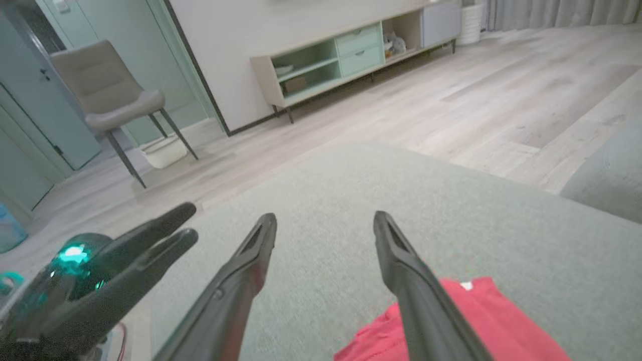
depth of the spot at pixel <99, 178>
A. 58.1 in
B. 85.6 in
B.
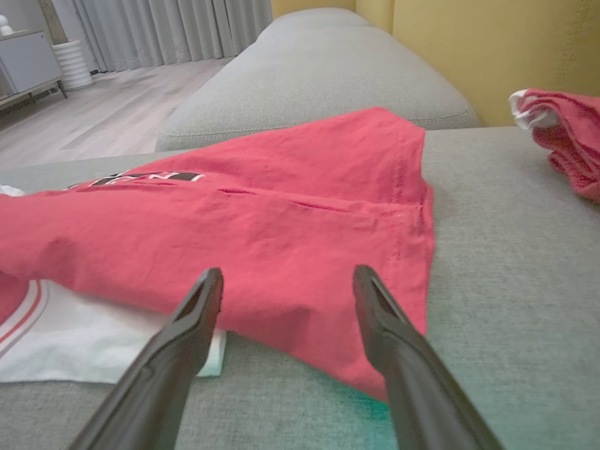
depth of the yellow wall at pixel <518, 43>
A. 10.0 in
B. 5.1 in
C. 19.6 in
C.
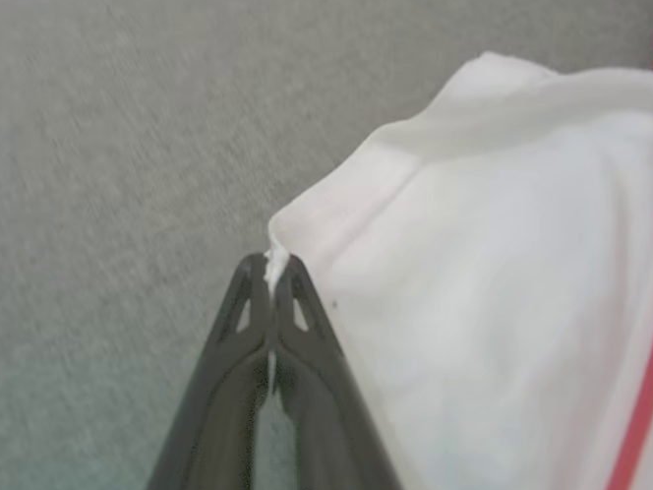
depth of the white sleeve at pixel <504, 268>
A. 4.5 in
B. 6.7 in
A.
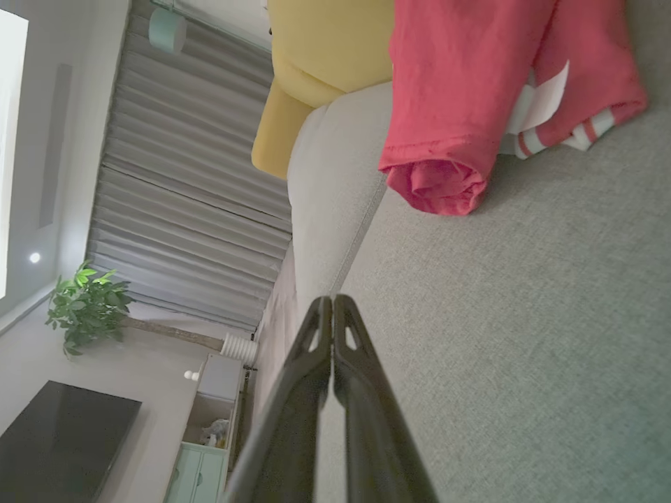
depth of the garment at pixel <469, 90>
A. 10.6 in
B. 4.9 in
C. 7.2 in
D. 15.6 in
C.
